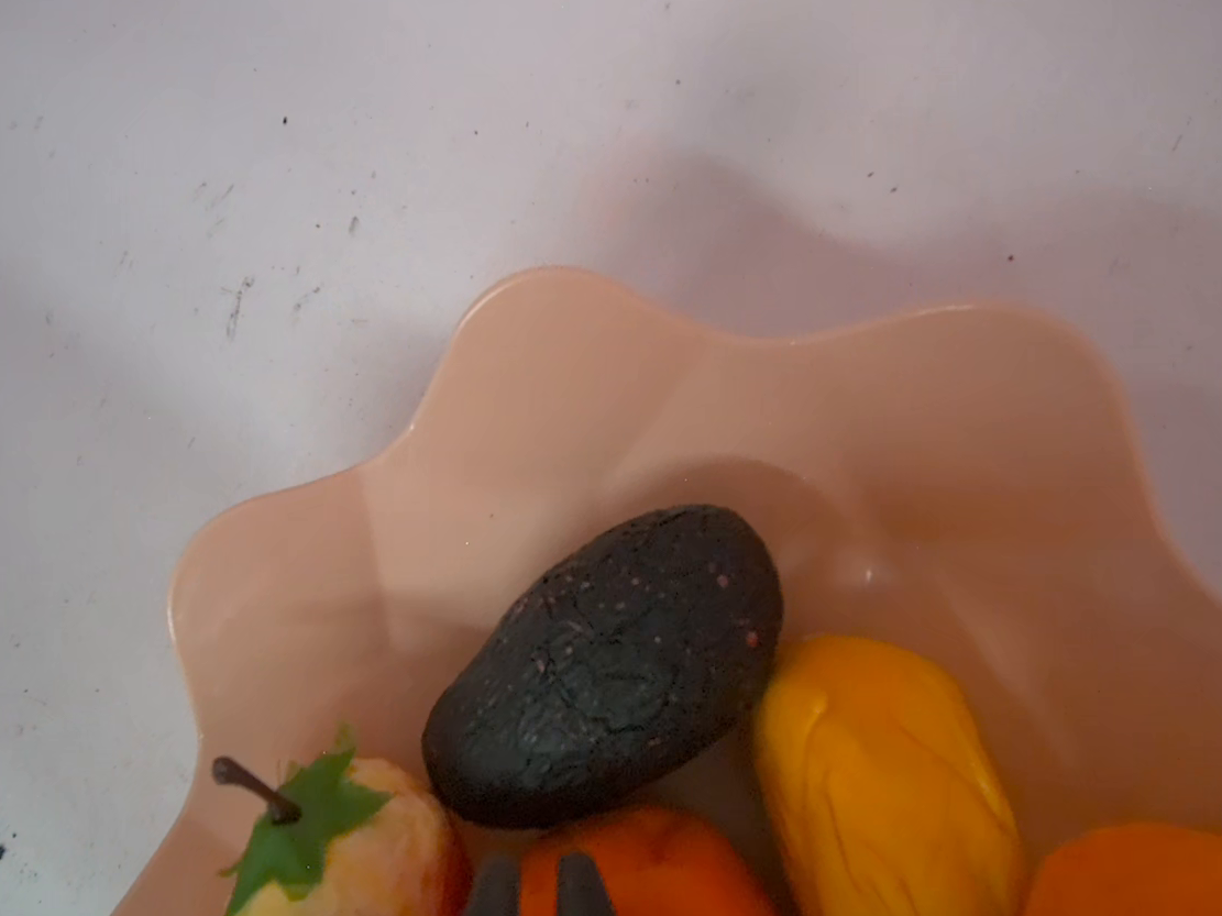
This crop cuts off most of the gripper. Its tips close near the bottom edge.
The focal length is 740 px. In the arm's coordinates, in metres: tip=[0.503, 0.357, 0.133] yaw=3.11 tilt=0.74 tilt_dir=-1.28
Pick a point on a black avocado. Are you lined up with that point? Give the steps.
Black avocado: at (624, 662)
Spot straight below the gripper: (616, 798)
Offset right in the image ≈ 0.004 m
Offset up in the image ≈ 0.026 m
Image right, in the arm's axes = (cos(yaw), sin(yaw)) = (cos(3.11), sin(3.11)) = (-1.000, 0.032)
Image up, in the arm's axes = (-sin(yaw), cos(yaw)) = (-0.032, -1.000)
Move = offset right × image right + offset up × image up = 0.004 × (-1.000, 0.032) + 0.026 × (-0.032, -1.000) = (-0.005, -0.026) m
Target = tip + move = (0.503, 0.357) + (-0.005, -0.026) = (0.498, 0.331) m
Distance to move = √((-0.005)² + (-0.026)²) = 0.026 m
Lined up (within 0.02 m)? 0.026 ≥ 0.02, so no
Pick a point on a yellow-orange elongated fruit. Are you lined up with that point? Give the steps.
Yellow-orange elongated fruit: at (889, 809)
Spot straight below the gripper: (616, 798)
Offset right in the image ≈ 0.053 m
Offset up in the image ≈ 0.001 m
Image right, in the arm's axes = (cos(yaw), sin(yaw)) = (cos(3.11), sin(3.11)) = (-1.000, 0.032)
Image up, in the arm's axes = (-sin(yaw), cos(yaw)) = (-0.032, -1.000)
Move = offset right × image right + offset up × image up = 0.053 × (-1.000, 0.032) + 0.001 × (-0.032, -1.000) = (-0.053, 0.001) m
Target = tip + move = (0.503, 0.357) + (-0.053, 0.001) = (0.450, 0.358) m
Distance to move = √((-0.053)² + 0.001²) = 0.053 m
Lined up (within 0.02 m)? 0.053 ≥ 0.02, so no
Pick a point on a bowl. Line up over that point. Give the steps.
Bowl: at (917, 447)
Spot straight below the gripper: (616, 798)
Offset right in the image ≈ 0.066 m
Offset up in the image ≈ 0.066 m
Image right, in the arm's axes = (cos(yaw), sin(yaw)) = (cos(3.11), sin(3.11)) = (-1.000, 0.032)
Image up, in the arm's axes = (-sin(yaw), cos(yaw)) = (-0.032, -1.000)
Move = offset right × image right + offset up × image up = 0.066 × (-1.000, 0.032) + 0.066 × (-0.032, -1.000) = (-0.068, -0.064) m
Target = tip + move = (0.503, 0.357) + (-0.068, -0.064) = (0.435, 0.293) m
Distance to move = √((-0.068)² + (-0.064)²) = 0.093 m
Lined up before moving (within 0.02 m)? 0.093 ≥ 0.02, so no
